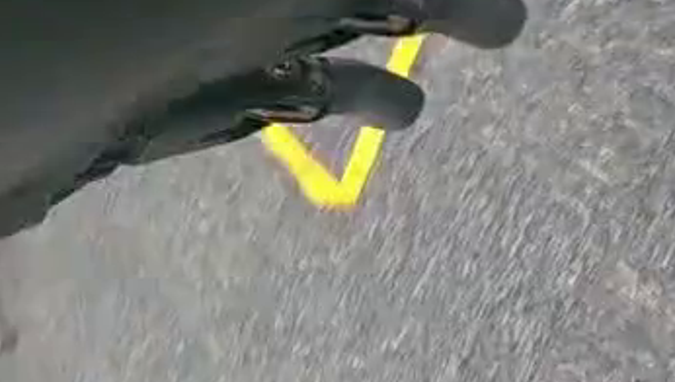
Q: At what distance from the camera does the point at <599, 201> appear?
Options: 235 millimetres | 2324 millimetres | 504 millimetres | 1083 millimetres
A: 504 millimetres
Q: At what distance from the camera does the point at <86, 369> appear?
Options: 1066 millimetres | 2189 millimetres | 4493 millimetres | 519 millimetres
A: 1066 millimetres
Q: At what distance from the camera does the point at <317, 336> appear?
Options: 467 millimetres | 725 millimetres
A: 725 millimetres
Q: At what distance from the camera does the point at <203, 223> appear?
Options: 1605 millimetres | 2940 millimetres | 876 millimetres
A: 876 millimetres
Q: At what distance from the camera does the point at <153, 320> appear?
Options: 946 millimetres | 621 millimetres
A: 946 millimetres
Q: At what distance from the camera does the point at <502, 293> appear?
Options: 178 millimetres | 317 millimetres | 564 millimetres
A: 564 millimetres
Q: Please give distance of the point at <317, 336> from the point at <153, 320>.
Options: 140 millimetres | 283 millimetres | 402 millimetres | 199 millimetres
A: 283 millimetres
